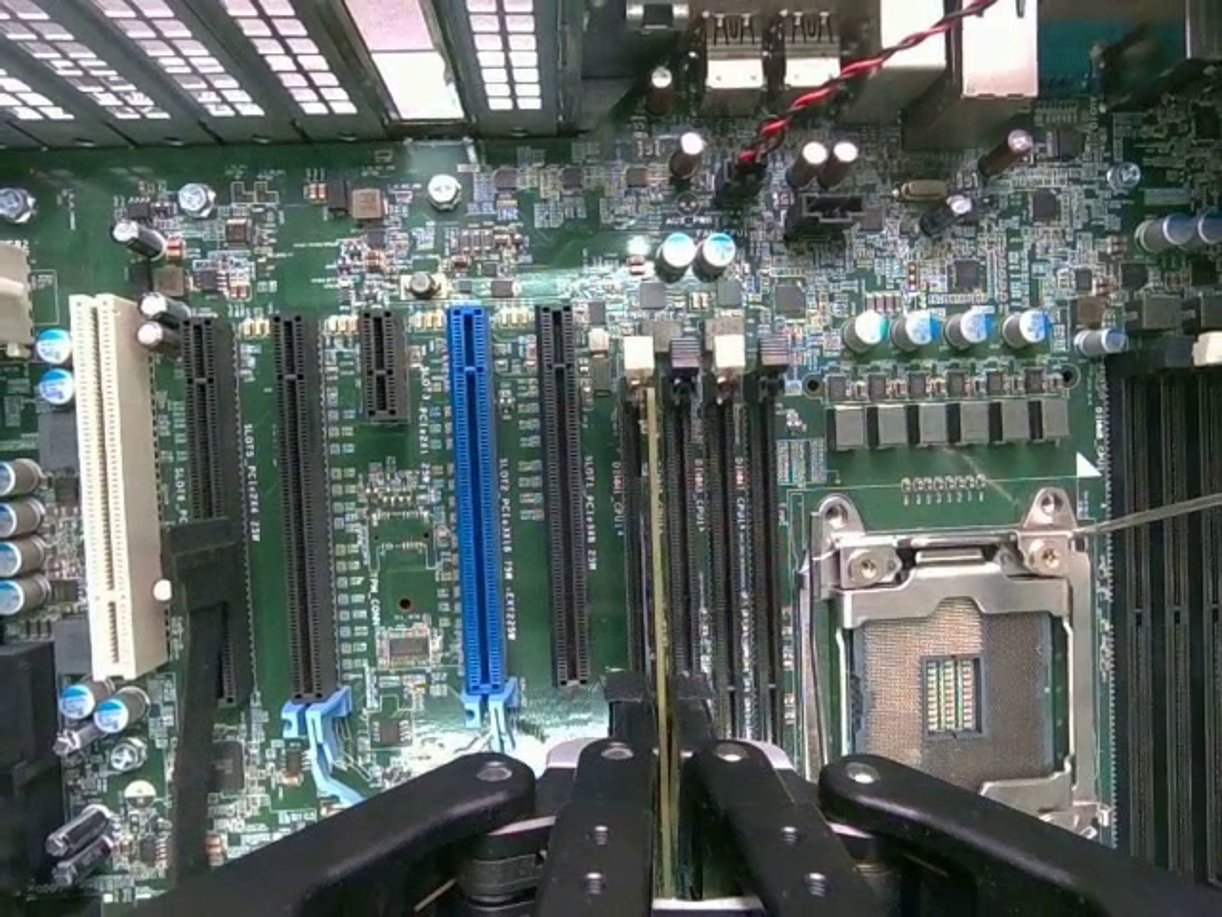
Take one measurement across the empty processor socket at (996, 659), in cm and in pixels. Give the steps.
True size ≈ 6.7 cm
Opposite edges: (838, 664), (1090, 657)
Size in pixels = sqrt((1090 - 838)^2 + (664 - 657)^2) = 252 px
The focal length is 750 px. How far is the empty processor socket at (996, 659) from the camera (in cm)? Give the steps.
Depth = focal length * true size / size in pixels = 750 * 6.7 / 252 = 19.9 cm
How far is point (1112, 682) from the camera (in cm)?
19.3
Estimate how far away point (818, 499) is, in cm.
18.8
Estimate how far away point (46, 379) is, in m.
0.170
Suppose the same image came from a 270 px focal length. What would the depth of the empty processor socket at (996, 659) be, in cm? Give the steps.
Depth = focal length * true size / size in pixels = 270 * 6.7 / 252 = 7.2 cm
